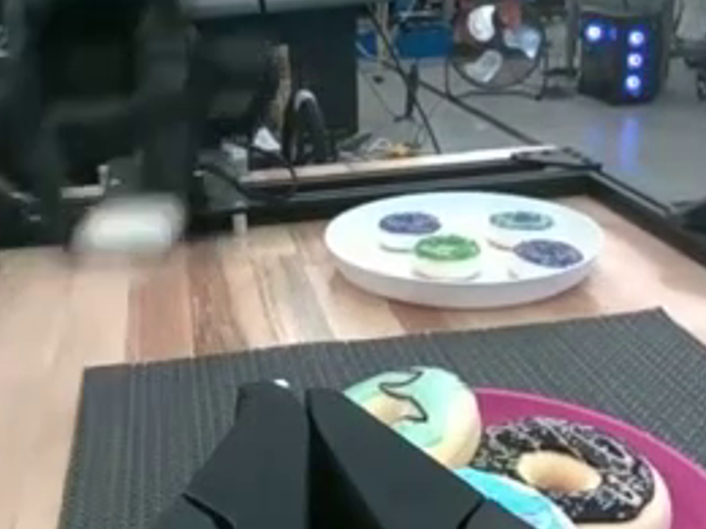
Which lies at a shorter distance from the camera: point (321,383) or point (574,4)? Point (321,383).
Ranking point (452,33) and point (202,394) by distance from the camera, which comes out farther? Point (452,33).
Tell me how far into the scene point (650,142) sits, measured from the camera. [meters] Roughly 3.673 meters.
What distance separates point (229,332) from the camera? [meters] Roughly 0.559 meters.
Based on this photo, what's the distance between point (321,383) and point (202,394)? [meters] Roughly 0.066 meters.
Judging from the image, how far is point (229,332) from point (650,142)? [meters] Roughly 3.385 meters.
